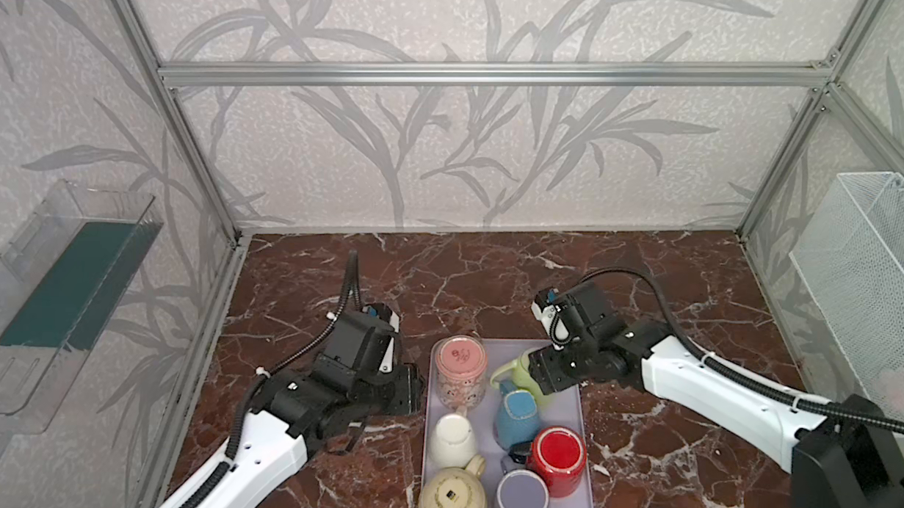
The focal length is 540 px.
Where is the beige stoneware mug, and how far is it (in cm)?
(453, 501), 77.3 cm
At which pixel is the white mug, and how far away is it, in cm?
(453, 440), 81.5 cm
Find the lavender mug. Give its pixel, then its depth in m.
(523, 496), 0.779 m
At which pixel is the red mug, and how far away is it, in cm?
(558, 455), 82.5 cm
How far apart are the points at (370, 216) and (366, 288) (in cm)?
20.3
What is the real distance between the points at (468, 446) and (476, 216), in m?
0.594
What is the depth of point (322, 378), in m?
0.595
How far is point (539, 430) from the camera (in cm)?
86.5
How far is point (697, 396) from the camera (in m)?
0.562
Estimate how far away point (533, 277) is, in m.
1.168
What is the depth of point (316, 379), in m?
0.597
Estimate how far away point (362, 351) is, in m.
0.599
